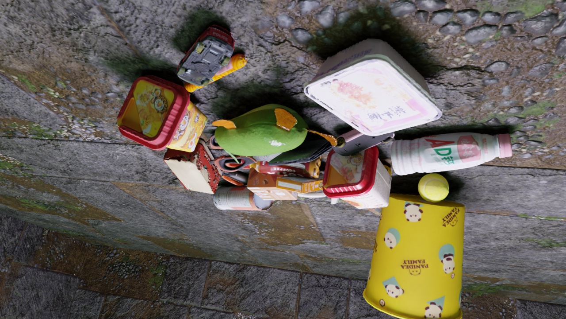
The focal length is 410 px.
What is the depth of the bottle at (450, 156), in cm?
73.2
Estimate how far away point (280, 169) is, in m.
0.88
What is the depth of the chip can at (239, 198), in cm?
114.4
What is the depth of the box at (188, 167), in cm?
97.8
